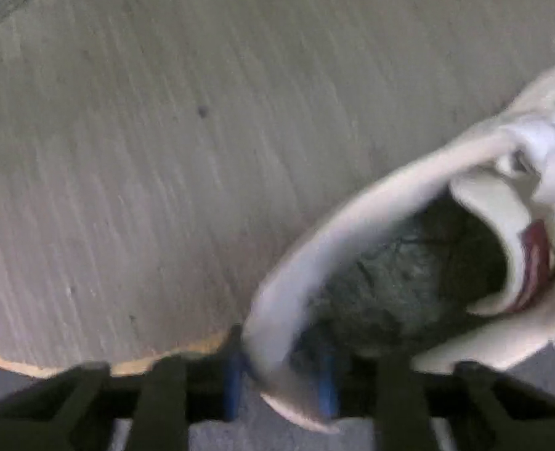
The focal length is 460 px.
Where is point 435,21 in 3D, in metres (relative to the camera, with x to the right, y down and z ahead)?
(0.095, -0.124, 0.245)

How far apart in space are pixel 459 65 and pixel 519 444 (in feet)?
0.769

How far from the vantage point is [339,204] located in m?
0.251

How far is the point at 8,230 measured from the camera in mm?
288

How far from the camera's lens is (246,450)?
0.256 metres

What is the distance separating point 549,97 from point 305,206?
0.142 metres

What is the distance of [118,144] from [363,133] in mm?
151

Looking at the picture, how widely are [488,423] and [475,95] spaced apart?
0.715 feet

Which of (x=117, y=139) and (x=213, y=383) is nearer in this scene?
(x=213, y=383)

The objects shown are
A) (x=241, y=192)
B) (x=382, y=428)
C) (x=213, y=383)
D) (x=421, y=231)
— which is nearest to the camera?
(x=382, y=428)

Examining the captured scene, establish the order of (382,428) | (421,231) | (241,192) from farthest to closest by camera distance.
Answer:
(241,192) > (421,231) > (382,428)

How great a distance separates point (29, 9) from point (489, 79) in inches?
13.25

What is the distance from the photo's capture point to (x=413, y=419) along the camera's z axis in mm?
73

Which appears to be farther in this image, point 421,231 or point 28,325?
point 28,325

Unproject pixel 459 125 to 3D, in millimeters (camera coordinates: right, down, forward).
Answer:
(103, -57, 242)

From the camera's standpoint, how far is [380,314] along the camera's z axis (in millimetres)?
221

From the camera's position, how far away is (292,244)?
25.5 centimetres

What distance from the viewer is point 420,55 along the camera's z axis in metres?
0.246

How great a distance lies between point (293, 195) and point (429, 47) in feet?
0.395

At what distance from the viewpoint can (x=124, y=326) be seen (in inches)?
10.64

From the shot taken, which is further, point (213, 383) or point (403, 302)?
point (403, 302)

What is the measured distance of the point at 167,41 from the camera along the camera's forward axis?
0.272m

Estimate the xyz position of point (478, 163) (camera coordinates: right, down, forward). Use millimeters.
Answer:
(68, -21, 144)
